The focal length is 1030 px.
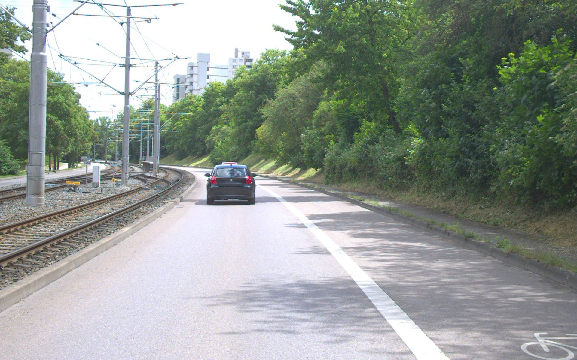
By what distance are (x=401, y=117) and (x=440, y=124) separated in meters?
13.8

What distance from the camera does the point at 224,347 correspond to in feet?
28.3

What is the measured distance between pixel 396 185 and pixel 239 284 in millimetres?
28358

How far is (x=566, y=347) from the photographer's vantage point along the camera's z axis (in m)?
8.66

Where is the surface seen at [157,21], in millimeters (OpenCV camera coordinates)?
(-3998, -4782, 31875)

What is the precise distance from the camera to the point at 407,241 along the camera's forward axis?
66.1 ft

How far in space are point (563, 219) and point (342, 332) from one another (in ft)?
38.1

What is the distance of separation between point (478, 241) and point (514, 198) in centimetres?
523

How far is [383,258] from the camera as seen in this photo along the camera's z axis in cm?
1645

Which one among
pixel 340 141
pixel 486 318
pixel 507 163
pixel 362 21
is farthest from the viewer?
pixel 340 141

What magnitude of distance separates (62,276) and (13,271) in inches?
74.8

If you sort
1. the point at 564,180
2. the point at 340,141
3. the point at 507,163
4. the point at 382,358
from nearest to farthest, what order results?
the point at 382,358 < the point at 564,180 < the point at 507,163 < the point at 340,141

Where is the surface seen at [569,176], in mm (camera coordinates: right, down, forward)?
(5379, 10, 19582)

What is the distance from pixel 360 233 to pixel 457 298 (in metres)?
10.3

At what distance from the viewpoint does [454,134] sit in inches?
1161

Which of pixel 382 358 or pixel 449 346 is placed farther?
pixel 449 346

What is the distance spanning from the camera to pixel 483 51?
26033 millimetres

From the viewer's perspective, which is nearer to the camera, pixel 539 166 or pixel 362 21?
pixel 539 166

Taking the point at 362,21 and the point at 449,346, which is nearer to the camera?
the point at 449,346

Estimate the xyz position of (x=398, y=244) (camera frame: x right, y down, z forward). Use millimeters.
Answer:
(2120, 1280, 19423)

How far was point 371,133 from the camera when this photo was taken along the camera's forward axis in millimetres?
48432

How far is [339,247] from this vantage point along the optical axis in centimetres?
1826

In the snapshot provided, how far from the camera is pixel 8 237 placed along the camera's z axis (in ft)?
66.1
